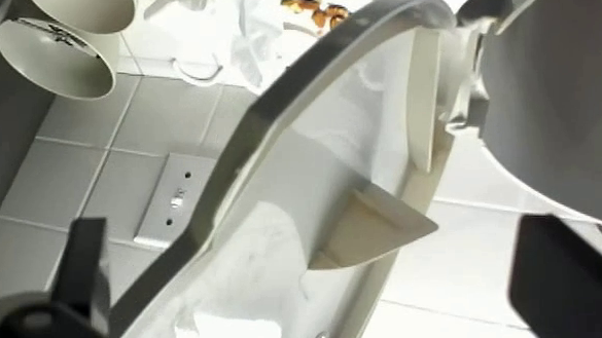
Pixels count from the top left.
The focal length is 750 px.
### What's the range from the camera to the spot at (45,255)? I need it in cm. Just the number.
79.9

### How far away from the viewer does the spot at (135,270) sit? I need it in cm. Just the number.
77.1

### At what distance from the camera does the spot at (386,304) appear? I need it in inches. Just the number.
28.6

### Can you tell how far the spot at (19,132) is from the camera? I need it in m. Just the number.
0.899

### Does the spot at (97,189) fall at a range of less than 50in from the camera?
Yes.

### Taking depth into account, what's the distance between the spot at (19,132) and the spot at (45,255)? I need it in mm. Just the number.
188

